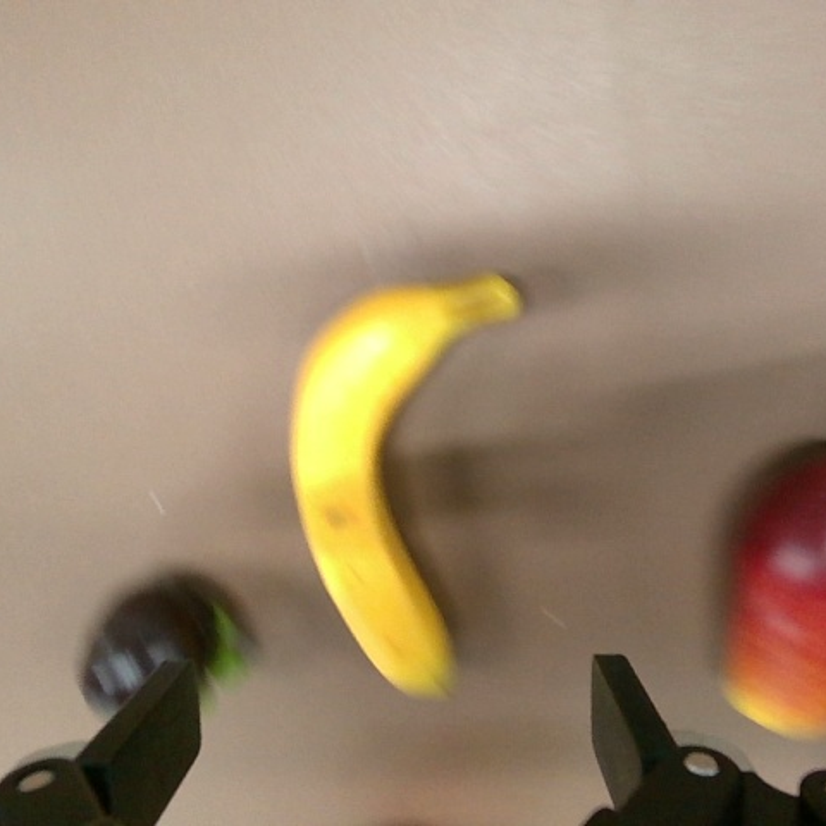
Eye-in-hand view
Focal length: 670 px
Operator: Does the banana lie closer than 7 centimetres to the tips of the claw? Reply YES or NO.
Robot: NO
